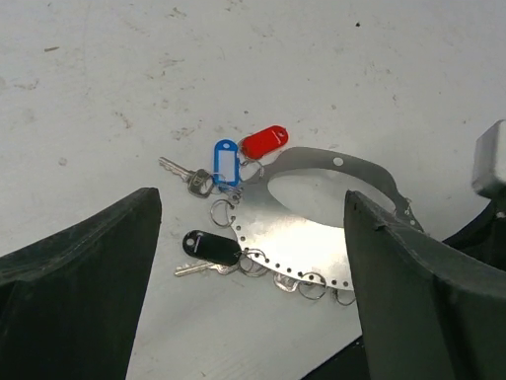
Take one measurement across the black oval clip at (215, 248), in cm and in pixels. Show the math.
Physical span ~ 4.8 cm
Opposite edges: (183, 239), (239, 255)
Span in the image = sqrt((239 - 183)**2 + (255 - 239)**2) = 58 px
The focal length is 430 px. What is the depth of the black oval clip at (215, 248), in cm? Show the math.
Distance from the camera = focal length * physical span / span in the image = 430 * 4.8 / 58 = 35.6 cm
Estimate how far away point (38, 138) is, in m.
0.349
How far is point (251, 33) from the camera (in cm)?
45.2
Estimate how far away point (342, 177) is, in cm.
41.3
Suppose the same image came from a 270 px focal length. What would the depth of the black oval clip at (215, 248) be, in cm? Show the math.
Distance from the camera = focal length * physical span / span in the image = 270 * 4.8 / 58 = 22.3 cm
